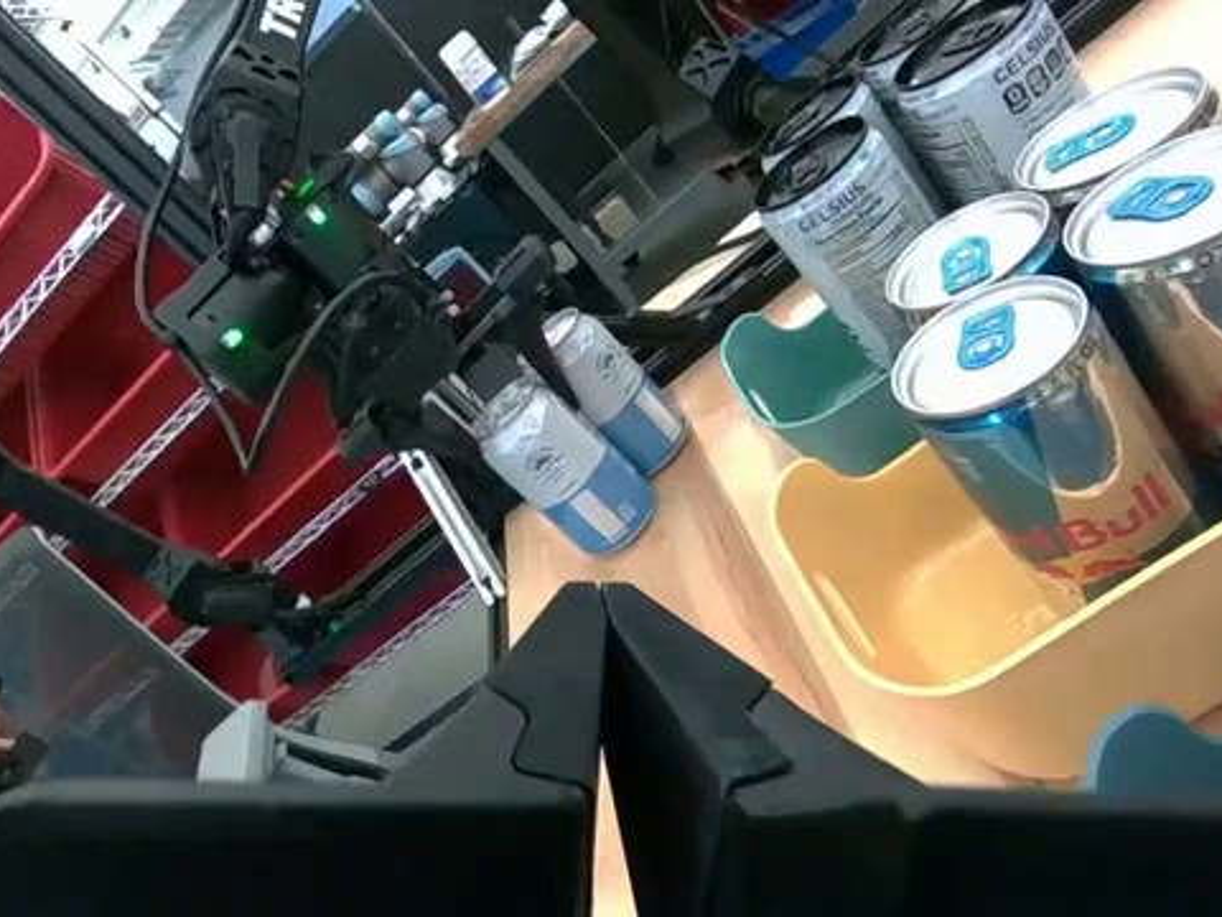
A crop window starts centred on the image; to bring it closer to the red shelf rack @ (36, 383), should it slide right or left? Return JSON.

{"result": "left"}

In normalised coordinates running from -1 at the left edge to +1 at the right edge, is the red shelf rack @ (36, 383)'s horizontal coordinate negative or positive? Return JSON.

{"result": "negative"}

